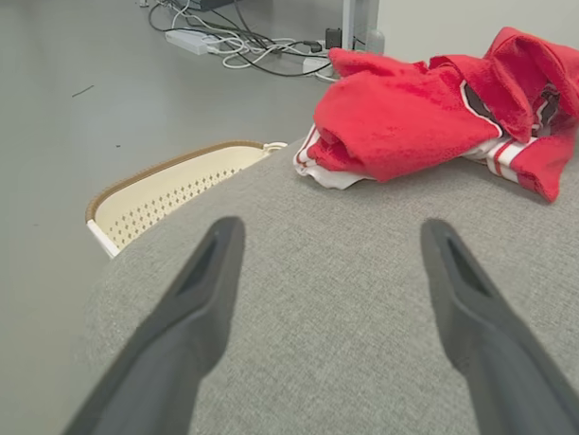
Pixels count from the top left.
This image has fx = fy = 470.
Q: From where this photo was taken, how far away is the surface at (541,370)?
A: 7 cm
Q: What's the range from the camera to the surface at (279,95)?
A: 134 cm
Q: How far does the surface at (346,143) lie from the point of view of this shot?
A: 28 cm
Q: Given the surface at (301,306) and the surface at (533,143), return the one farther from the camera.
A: the surface at (533,143)
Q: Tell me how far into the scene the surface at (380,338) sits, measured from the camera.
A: 21 cm
